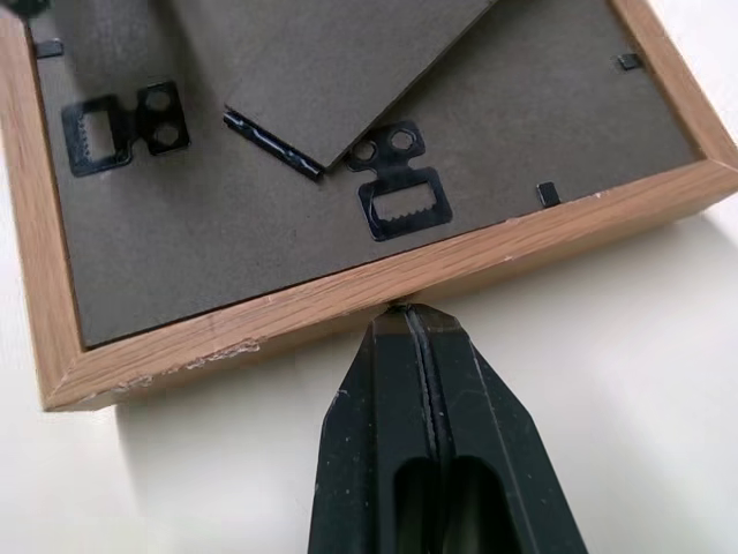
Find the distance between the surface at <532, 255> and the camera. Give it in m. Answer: around 0.106 m
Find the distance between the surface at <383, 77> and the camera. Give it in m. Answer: around 0.113 m
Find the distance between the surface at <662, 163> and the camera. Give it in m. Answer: around 0.114 m
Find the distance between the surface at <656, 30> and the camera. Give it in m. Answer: around 0.127 m
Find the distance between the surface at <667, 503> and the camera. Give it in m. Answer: around 0.108 m
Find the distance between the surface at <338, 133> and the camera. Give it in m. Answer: around 0.109 m
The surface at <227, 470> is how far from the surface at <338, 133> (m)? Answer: around 0.085 m
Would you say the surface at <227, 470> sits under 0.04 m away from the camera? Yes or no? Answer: no
